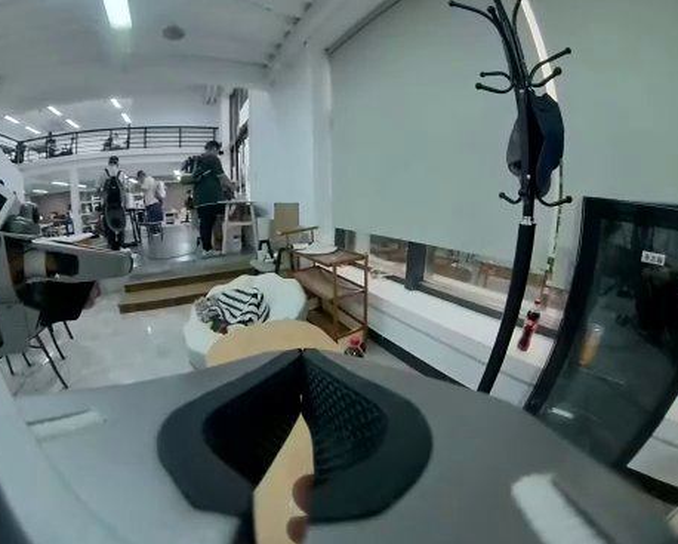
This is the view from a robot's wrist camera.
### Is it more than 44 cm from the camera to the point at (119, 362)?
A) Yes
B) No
A) Yes

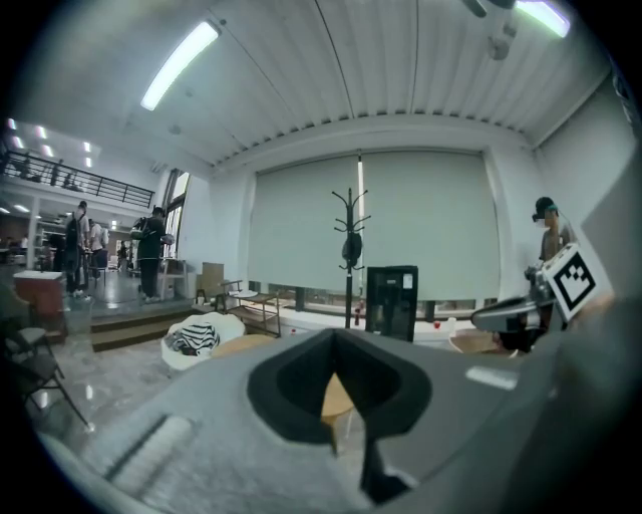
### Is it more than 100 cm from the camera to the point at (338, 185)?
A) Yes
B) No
A) Yes

